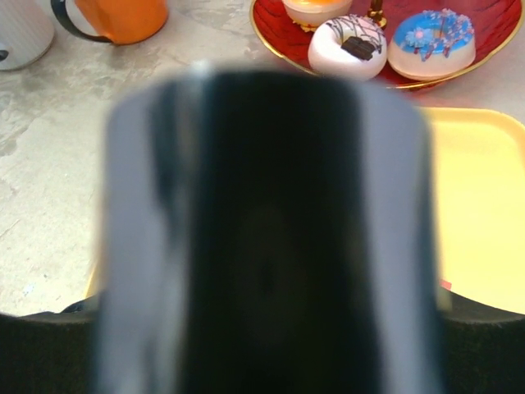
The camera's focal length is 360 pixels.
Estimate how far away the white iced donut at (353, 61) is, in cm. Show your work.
Physical span ≈ 6.4 cm
Edge pixels: (310, 40), (386, 52)
Apparent span = √((386 − 310)² + (52 − 40)²) = 77 px
Depth = focal length × physical span / apparent span = 360 × 6.4 / 77 = 29.9 cm
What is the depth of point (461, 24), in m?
0.288
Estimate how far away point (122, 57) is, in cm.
36.8
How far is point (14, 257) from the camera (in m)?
0.276
